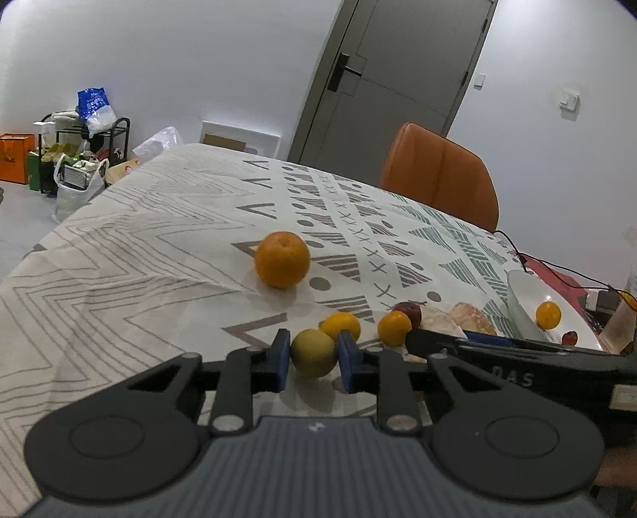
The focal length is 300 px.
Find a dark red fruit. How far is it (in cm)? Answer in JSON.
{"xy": [410, 308], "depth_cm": 21.9}
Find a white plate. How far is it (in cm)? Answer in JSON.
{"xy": [527, 290], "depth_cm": 33.9}
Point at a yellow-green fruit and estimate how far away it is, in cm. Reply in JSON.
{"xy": [313, 353], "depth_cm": 12.8}
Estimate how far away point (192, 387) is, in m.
0.08
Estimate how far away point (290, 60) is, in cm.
131.7
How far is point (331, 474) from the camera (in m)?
0.04
